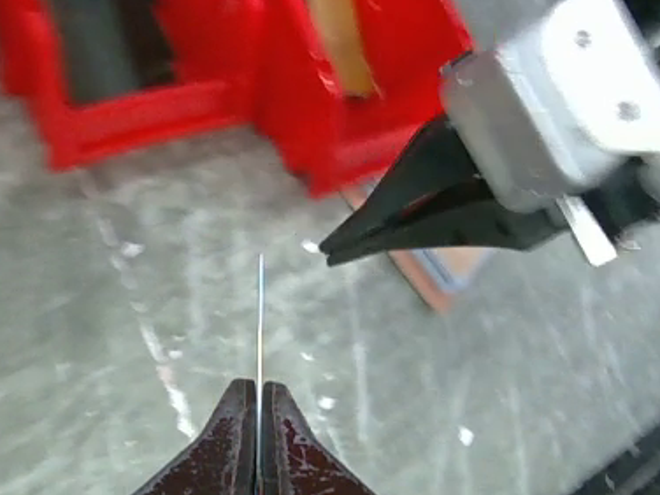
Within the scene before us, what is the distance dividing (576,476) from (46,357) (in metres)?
0.37

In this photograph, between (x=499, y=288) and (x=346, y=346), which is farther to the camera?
(x=499, y=288)

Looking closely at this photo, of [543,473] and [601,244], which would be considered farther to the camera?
[543,473]

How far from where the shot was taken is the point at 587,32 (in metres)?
0.18

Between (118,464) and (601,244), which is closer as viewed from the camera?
(601,244)

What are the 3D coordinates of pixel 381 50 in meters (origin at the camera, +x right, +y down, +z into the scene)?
(0.033, -0.130, 0.474)

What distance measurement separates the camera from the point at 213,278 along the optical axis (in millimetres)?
382

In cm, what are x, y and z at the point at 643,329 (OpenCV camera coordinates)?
(25.4, 6.8, 57.7)

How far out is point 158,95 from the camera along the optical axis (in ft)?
1.11

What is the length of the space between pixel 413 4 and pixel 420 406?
251 mm

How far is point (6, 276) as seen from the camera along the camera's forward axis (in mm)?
322

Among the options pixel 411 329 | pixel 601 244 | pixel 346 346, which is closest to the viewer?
pixel 601 244

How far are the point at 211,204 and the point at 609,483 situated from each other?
35.8 centimetres

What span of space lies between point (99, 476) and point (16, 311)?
90mm

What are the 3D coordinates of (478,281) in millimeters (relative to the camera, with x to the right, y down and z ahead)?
(103, 25, 491)

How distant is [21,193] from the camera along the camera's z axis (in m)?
0.34

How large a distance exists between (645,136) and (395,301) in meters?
0.28

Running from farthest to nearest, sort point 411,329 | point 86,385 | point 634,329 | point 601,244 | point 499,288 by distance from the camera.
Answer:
point 634,329 > point 499,288 > point 411,329 > point 86,385 > point 601,244

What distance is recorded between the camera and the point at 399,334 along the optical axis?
1.447 feet

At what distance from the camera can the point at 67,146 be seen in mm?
321

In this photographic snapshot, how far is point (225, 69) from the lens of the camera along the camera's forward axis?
1.252 ft

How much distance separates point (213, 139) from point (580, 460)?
0.34 metres

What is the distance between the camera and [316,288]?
418 millimetres
